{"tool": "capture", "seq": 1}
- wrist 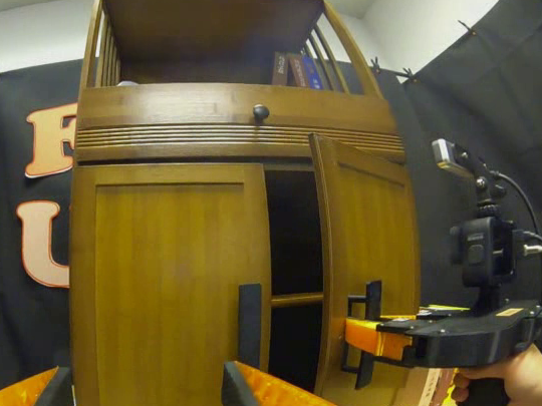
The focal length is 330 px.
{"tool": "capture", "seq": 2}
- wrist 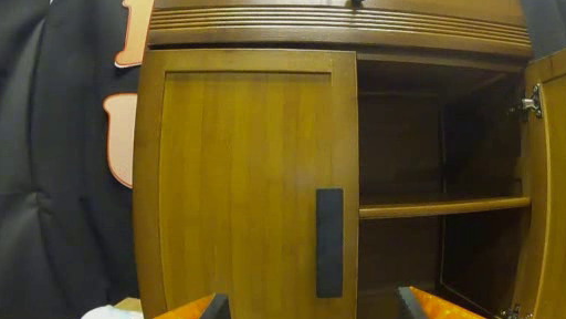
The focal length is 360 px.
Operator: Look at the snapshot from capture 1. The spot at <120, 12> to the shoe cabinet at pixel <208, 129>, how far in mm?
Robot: 557mm
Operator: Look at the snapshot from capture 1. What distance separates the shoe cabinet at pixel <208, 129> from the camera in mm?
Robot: 477mm
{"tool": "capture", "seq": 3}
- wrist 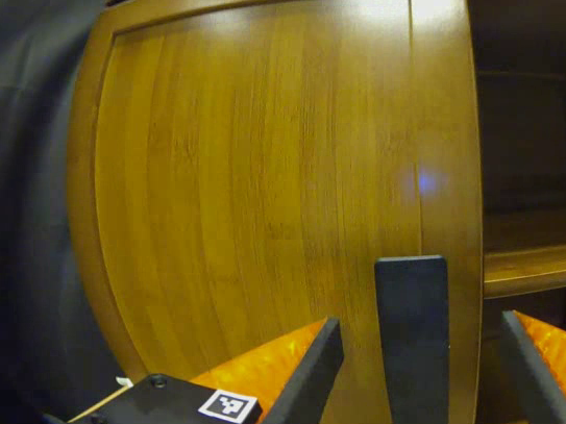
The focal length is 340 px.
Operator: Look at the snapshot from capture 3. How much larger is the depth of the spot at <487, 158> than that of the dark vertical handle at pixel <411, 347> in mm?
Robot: 324mm
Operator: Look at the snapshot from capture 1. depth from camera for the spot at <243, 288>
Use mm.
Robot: 394mm
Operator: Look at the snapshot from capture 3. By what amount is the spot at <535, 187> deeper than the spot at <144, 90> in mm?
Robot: 238mm
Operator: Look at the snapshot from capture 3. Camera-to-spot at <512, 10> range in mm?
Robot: 175mm
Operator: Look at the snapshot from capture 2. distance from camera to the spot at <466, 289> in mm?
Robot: 626mm
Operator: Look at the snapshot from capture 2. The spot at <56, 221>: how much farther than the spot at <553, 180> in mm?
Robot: 589mm
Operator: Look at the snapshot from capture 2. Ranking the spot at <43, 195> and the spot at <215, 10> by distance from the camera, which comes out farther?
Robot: the spot at <43, 195>
